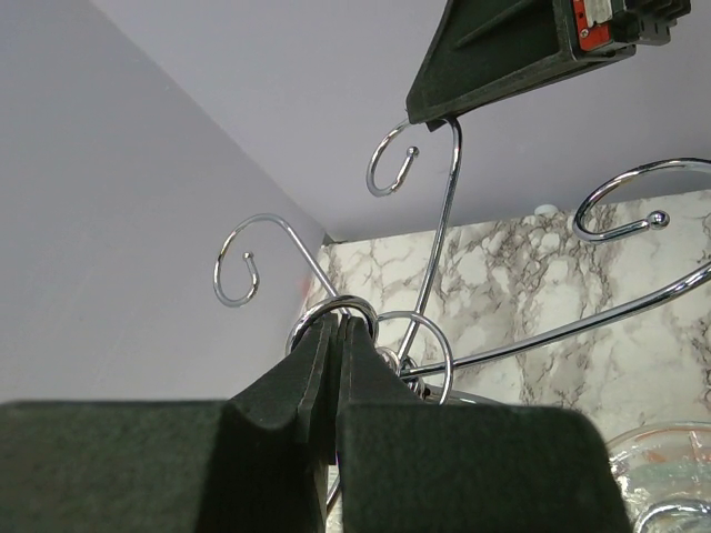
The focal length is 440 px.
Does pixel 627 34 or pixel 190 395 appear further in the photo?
pixel 190 395

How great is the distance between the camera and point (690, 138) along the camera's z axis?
0.447 m

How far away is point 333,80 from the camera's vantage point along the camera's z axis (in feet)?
1.629

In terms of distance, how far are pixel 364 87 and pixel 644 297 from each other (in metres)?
0.367

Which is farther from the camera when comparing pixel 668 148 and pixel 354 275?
pixel 354 275

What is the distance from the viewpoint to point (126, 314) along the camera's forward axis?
0.482m

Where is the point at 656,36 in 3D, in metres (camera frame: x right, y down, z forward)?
(0.094, -0.074, 0.136)

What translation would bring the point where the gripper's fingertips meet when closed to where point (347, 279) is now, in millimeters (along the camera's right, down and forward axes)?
(-12, -8, 530)

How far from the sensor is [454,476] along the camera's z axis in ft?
0.100

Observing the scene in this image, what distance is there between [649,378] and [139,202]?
0.562 m

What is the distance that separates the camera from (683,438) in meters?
0.351

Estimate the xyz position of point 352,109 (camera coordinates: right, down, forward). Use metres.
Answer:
(-0.008, -0.197, 0.527)

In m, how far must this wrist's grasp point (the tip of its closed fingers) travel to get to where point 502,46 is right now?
0.121

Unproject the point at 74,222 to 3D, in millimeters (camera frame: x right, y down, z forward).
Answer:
(-294, -51, 445)

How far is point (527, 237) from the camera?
1.785ft

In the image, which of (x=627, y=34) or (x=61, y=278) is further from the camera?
(x=61, y=278)

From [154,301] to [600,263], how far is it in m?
0.509

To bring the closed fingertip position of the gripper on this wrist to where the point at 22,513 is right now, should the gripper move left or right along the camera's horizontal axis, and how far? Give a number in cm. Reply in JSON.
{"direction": "left", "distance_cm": 1.6}

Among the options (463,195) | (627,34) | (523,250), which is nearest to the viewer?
(627,34)

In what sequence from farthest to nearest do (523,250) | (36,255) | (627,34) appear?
(523,250) > (36,255) > (627,34)

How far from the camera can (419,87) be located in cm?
19.4

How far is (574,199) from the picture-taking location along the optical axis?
0.558 m

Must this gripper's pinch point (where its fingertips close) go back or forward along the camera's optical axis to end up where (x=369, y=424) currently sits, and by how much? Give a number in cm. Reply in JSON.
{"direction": "back", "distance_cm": 11.6}

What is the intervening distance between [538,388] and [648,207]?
23.9 centimetres

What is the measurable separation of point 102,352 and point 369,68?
419 mm

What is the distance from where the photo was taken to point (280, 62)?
49.3cm

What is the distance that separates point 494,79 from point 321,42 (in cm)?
35.0
